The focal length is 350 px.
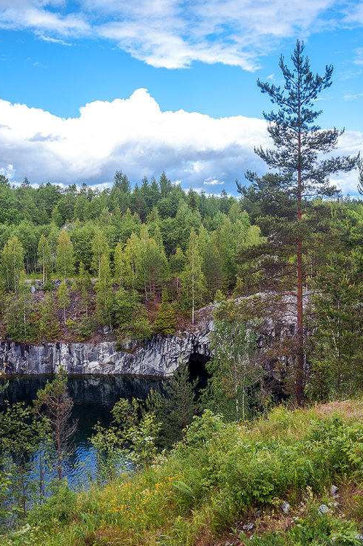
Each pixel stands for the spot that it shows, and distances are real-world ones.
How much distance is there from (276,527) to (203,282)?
56.7 m

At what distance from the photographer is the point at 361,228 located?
1558 centimetres

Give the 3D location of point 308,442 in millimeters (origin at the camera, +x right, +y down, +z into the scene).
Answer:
(2106, 2822, 5660)

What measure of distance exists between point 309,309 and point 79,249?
67730 mm

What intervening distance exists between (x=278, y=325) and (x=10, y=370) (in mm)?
52983

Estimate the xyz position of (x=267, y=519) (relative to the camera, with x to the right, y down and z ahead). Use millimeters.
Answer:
(1163, 3354, 4633)

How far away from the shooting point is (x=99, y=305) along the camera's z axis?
61.1 meters

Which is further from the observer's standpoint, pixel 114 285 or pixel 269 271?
pixel 114 285

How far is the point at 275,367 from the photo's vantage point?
16.2 metres

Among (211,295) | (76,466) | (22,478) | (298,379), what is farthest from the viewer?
(211,295)

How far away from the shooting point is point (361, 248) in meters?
15.8

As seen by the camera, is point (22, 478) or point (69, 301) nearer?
point (22, 478)

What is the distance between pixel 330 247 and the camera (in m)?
16.5

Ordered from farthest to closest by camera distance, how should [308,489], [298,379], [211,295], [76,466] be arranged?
[211,295] > [76,466] > [298,379] > [308,489]

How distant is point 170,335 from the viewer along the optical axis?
181 feet

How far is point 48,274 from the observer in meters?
78.7

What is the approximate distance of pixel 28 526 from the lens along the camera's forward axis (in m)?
5.58

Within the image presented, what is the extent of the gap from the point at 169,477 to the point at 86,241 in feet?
250

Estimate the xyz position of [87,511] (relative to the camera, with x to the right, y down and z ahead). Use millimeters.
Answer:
(-1853, 4724, 6794)

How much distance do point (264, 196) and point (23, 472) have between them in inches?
870

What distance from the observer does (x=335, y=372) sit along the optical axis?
1819 cm

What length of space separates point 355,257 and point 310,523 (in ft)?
45.8
